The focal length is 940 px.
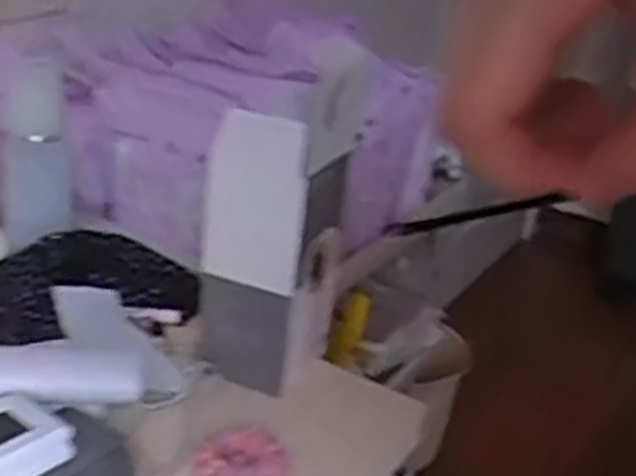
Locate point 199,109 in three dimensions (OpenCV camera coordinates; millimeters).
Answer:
(-89, -96, 705)

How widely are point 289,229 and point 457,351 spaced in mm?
1223

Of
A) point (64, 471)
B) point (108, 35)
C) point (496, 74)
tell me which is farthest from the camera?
point (108, 35)

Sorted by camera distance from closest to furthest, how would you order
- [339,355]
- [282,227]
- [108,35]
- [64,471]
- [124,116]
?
[64,471]
[282,227]
[124,116]
[108,35]
[339,355]

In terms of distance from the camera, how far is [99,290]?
0.638 m

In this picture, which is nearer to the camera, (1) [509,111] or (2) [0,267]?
(1) [509,111]

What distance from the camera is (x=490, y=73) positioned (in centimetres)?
21.7

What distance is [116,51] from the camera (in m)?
0.955

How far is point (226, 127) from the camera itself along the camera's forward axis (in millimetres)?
540

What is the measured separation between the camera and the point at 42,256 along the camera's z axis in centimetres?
65.0

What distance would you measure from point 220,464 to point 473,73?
1.117 ft

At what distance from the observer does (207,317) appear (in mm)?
607

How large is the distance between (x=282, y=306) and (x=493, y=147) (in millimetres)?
356

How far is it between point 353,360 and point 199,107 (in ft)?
1.598

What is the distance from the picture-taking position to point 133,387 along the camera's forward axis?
504mm

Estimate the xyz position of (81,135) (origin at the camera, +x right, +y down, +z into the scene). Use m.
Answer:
(-0.194, -0.084, 0.769)

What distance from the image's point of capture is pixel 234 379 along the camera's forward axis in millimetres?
620

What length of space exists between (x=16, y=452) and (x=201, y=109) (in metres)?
0.338

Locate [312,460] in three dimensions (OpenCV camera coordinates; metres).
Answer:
(-0.004, 0.150, 0.635)

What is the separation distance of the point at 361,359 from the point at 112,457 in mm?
639

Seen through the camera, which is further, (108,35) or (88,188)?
(108,35)

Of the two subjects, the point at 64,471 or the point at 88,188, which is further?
the point at 88,188

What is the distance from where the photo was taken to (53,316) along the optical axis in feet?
2.012
